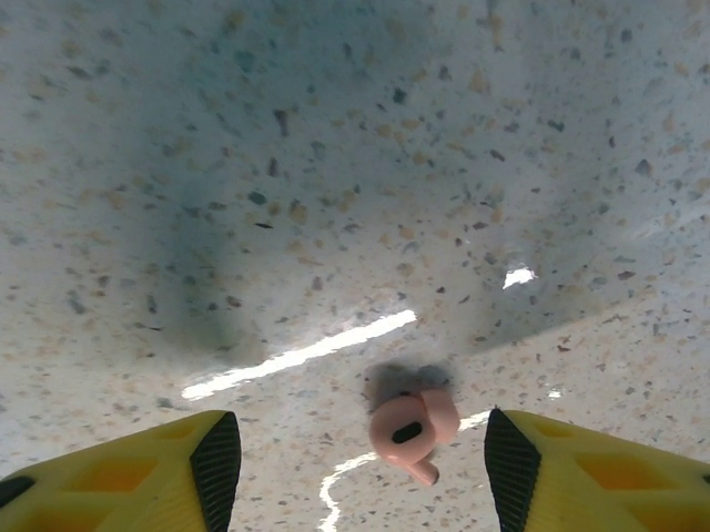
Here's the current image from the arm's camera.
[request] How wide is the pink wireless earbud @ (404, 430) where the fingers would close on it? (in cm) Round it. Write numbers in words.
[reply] two centimetres
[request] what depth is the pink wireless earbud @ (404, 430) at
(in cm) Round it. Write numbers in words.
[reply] ten centimetres
